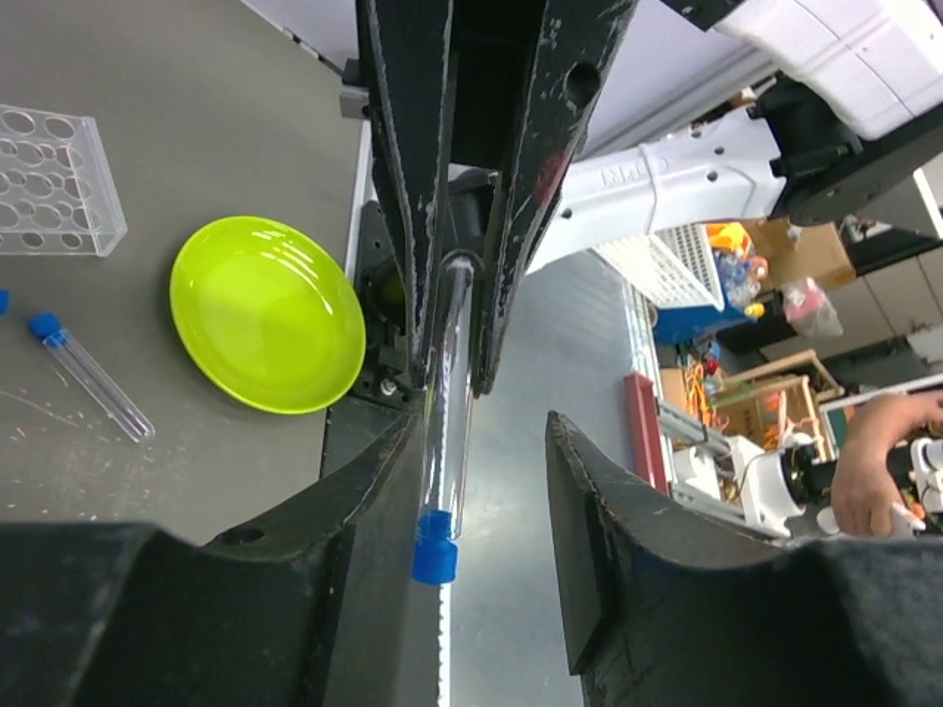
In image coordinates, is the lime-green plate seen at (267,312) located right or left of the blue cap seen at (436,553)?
Left.

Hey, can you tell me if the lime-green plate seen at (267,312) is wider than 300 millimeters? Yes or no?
No.

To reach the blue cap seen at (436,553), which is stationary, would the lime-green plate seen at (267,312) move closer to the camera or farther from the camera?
Closer.

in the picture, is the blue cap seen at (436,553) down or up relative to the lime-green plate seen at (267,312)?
Down.

